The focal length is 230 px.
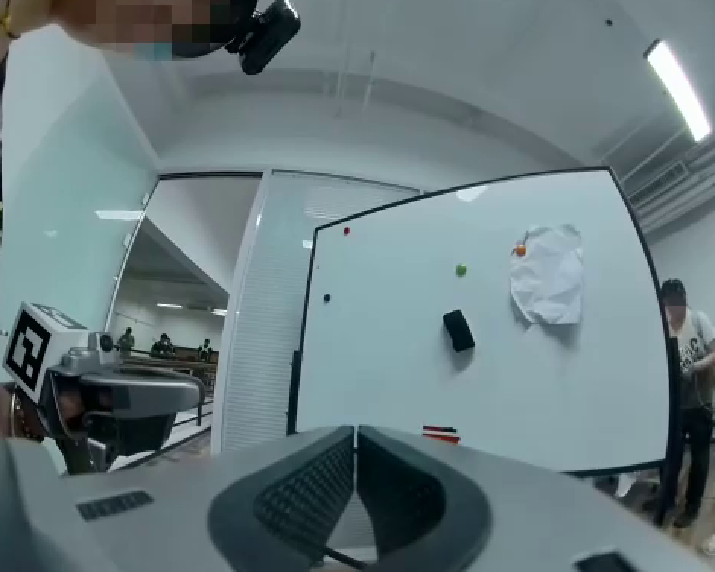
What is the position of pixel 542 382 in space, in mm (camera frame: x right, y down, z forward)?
(446, 219, 434)

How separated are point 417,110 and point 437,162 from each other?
2.012 ft

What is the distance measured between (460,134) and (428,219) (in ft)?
7.464

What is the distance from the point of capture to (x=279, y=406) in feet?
3.168

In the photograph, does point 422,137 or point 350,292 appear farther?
point 422,137

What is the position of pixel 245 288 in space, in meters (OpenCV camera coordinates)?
(-0.609, 0.003, 1.192)

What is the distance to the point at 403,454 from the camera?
75 millimetres

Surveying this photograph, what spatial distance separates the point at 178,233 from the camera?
73.04 inches

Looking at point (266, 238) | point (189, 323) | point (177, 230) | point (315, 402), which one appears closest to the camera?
point (315, 402)

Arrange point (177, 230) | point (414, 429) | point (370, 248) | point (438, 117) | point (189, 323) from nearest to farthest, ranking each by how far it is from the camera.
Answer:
point (414, 429), point (370, 248), point (177, 230), point (438, 117), point (189, 323)

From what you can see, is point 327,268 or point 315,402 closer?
point 315,402

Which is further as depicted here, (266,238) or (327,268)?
(266,238)

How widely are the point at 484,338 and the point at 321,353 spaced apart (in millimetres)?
536

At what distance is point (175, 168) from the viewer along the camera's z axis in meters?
1.612

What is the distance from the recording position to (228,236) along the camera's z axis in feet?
7.994

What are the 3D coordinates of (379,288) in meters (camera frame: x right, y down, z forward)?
(0.075, 0.007, 0.779)

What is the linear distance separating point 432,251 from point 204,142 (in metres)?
2.258

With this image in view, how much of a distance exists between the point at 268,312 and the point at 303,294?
20.9 cm

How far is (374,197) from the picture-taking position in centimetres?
164.5

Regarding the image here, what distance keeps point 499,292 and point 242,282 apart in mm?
1203

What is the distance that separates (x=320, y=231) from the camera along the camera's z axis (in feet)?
3.506

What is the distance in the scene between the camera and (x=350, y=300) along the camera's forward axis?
82.1 centimetres

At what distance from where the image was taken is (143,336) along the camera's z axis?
3089mm
